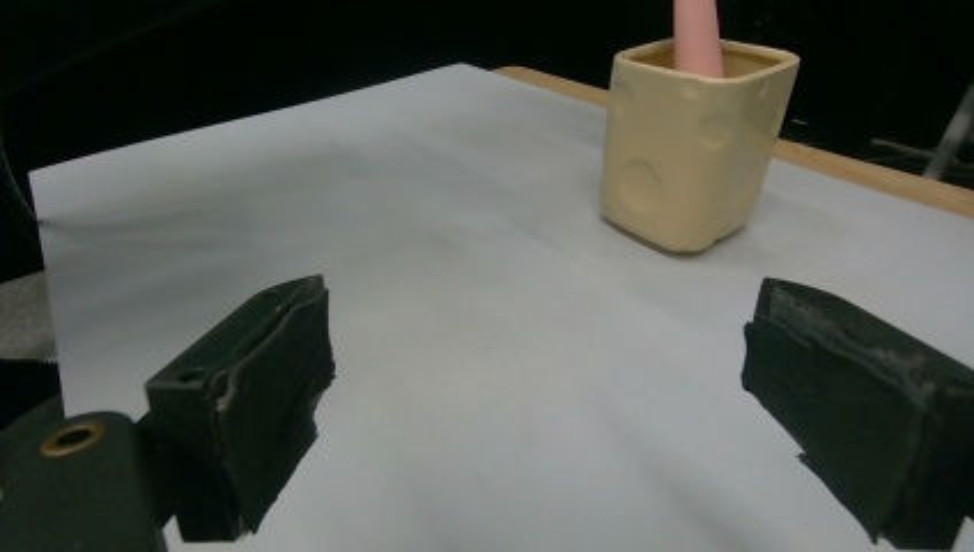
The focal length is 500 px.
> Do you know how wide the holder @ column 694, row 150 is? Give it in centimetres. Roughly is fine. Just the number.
10
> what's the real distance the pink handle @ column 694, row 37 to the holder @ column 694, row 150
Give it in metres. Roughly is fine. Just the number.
0.07
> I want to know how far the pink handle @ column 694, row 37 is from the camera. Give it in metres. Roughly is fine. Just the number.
0.28
